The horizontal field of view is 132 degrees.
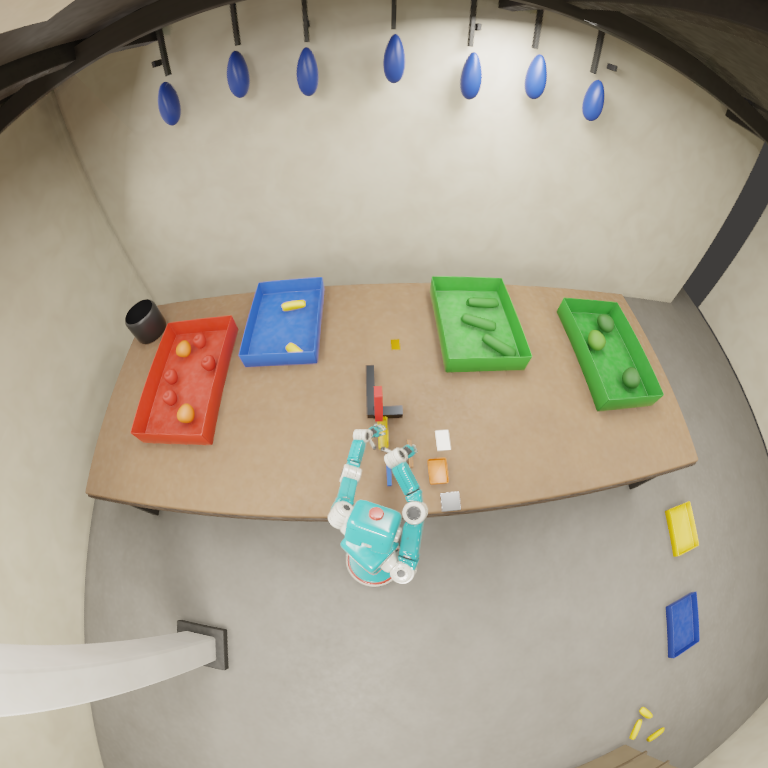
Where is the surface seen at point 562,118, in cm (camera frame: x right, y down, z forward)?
(153.2, -227.9, 192.6)

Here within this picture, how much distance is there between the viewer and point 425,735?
4.635 ft

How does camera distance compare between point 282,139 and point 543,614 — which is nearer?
point 543,614

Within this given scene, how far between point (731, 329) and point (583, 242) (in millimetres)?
3284

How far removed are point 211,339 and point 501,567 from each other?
2.724 metres

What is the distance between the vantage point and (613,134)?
76.33 inches

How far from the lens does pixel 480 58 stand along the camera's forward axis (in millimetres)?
1577

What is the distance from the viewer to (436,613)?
77.20 inches

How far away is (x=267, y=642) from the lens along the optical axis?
1.803 m

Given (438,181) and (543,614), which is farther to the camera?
(438,181)

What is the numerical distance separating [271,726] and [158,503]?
1880mm

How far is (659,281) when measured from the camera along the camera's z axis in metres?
3.458

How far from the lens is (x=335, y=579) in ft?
6.879

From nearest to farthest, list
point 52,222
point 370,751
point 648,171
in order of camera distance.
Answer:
point 370,751, point 52,222, point 648,171

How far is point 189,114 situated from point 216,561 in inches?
142.16

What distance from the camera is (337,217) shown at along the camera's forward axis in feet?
9.429

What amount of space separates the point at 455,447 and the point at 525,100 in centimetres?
276.5

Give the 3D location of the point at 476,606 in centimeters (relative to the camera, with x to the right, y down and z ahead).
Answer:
(66.8, 160.8, 197.6)

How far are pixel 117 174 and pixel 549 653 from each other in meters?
5.545

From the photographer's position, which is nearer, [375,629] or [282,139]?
[375,629]

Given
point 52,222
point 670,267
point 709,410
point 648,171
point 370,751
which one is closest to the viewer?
point 370,751

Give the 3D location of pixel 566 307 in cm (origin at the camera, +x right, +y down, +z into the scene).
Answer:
(137.3, -57.5, 220.7)

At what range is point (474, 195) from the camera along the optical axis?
2.697 m
